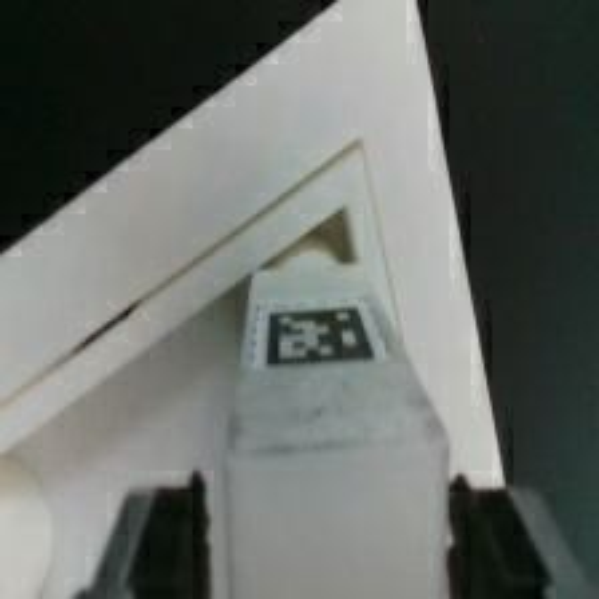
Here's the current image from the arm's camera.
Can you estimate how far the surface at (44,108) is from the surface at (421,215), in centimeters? 11.7 cm
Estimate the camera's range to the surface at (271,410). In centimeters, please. 6.5 cm
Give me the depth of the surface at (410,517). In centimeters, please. 6.0 cm
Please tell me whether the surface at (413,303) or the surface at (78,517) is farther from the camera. the surface at (78,517)
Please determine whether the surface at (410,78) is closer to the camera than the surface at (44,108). yes
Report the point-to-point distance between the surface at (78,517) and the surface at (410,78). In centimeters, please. 13.7 cm
